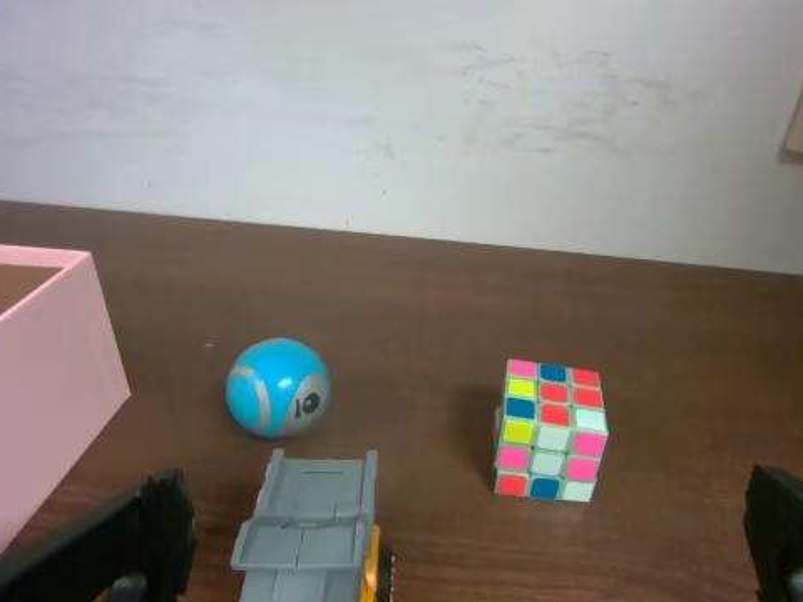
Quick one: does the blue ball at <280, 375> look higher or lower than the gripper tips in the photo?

higher

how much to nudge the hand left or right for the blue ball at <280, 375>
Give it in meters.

0.100 m to the left

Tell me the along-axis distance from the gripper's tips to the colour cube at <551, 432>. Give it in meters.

approximately 0.160 m

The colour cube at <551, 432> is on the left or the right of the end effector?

right

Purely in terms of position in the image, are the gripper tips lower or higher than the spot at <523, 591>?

higher

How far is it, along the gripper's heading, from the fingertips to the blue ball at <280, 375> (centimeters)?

approximately 18.9 cm

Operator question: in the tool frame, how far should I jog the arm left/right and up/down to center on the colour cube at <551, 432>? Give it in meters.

0.050 m to the right, 0.112 m down

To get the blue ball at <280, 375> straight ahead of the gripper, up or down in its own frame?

down

